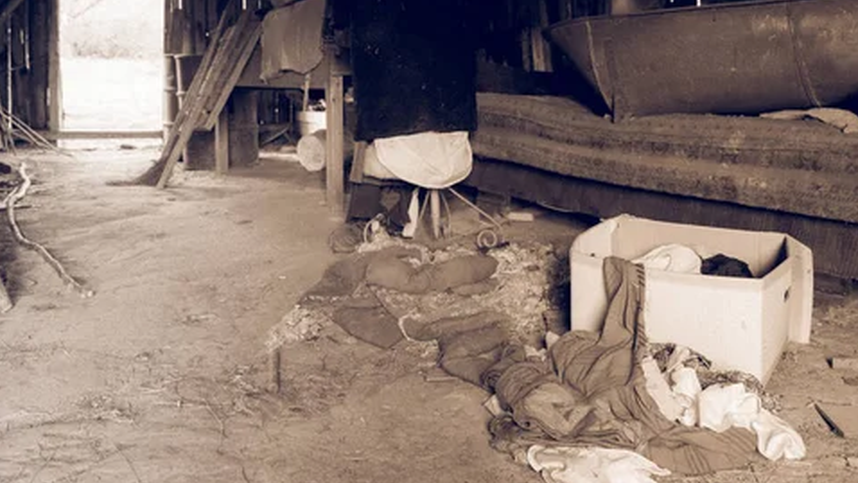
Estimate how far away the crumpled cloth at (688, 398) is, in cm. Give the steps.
Edges: (681, 365), (694, 426)
Actual span: about 19.1 cm
Apparent span = sqrt((694 - 681)^2 + (426 - 365)^2) = 62 px
Focal length: about 770 px
Distance from the camera = focal length * actual span / apparent span = 770 * 19.1 / 62 = 237.2 cm
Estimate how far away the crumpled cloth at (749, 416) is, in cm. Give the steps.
Edges: (699, 395), (806, 448)
Actual span: about 35.6 cm
Apparent span = sqrt((806 - 699)^2 + (448 - 395)^2) = 119 px
Distance from the camera = focal length * actual span / apparent span = 770 * 35.6 / 119 = 230.4 cm
